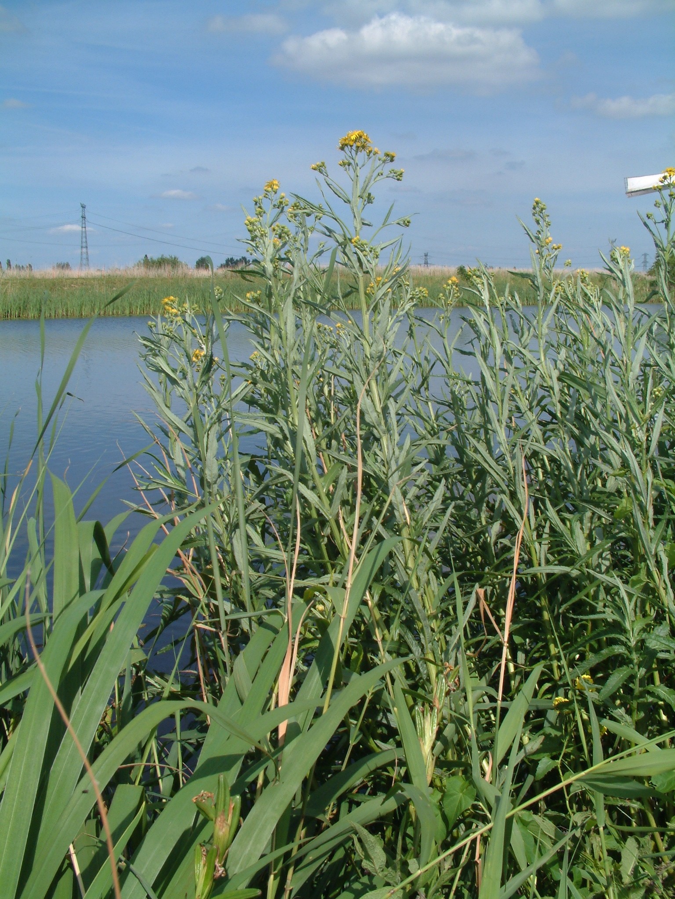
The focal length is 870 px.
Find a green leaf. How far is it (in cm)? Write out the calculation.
Location: (457, 798)
Edge pixels: (448, 830), (462, 777)
Size in pixels = sqrt((462 - 448)**2 + (830 - 777)**2) = 55 px
Actual size ~ 6.0 cm
Distance = focal length * actual size / size in pixels = 870 * 6.0 / 55 = 94.9 cm
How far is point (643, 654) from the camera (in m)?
0.995
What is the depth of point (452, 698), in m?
1.016
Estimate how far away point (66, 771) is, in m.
0.785
